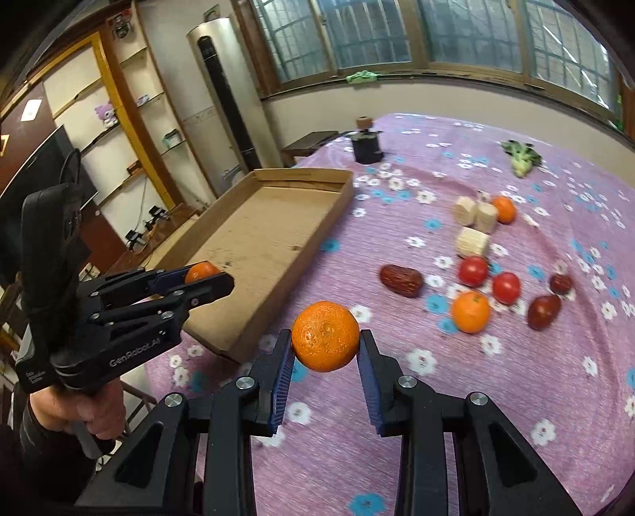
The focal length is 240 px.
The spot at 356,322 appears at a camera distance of 11.4 centimeters.
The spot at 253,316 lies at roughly 20.9 centimeters from the camera.
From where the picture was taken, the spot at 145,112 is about 118.8 centimeters away.
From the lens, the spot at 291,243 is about 31.2 centimeters away.
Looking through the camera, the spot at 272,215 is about 36.4 centimeters away.
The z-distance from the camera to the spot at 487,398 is 6.2 centimeters.
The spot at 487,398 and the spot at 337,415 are 12.9 centimeters apart.
